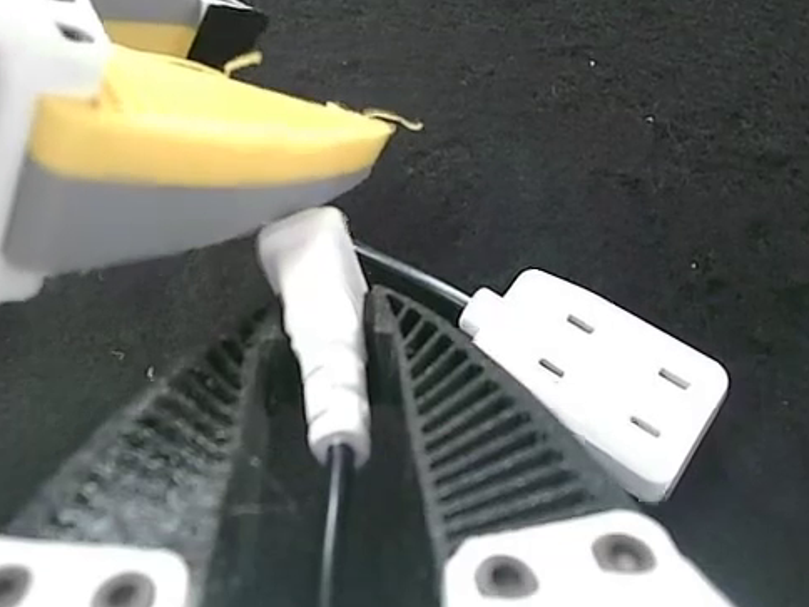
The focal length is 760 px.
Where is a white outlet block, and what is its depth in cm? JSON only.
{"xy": [599, 380], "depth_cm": 16.0}
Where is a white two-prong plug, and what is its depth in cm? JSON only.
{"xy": [316, 296], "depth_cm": 11.9}
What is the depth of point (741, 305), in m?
0.186
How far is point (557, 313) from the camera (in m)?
0.170
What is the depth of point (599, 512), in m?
0.082
